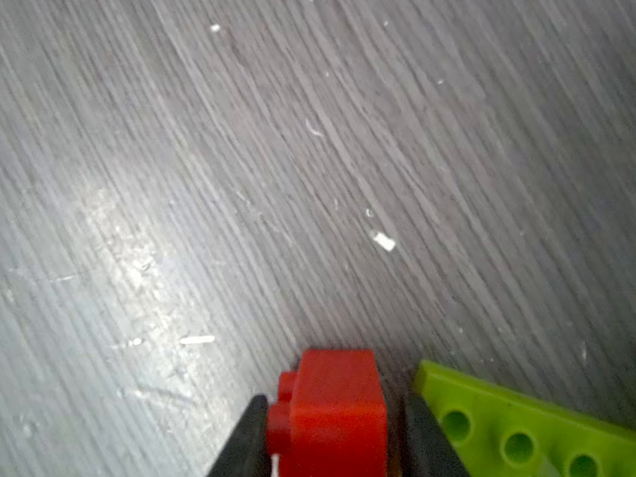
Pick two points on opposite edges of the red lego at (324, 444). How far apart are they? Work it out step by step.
Physical span ≈ 2.3 cm
Edges: (267, 444), (386, 444)
Span in pixels = 386 - 267 = 119 px
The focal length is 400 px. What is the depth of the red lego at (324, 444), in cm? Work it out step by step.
Depth = focal length * physical span / span in pixels = 400 * 2.3 / 119 = 7.7 cm
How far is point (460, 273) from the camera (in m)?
0.110
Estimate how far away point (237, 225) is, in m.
0.111
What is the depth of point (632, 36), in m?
0.112
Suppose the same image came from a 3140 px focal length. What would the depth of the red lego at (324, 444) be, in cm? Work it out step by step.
Depth = focal length * physical span / span in pixels = 3140 * 2.3 / 119 = 60.7 cm
